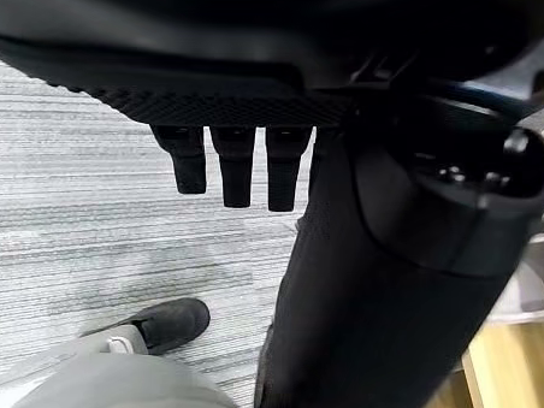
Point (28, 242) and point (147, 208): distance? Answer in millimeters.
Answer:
165 millimeters
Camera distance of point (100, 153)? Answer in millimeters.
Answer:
560 millimeters
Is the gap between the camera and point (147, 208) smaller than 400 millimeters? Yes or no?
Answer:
no
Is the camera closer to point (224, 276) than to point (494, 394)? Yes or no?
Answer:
no
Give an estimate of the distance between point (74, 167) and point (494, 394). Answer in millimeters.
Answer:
594 millimeters
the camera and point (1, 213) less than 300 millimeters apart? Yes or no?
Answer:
no
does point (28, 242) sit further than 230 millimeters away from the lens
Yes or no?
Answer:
yes
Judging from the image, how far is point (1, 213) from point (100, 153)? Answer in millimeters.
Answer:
155 millimeters
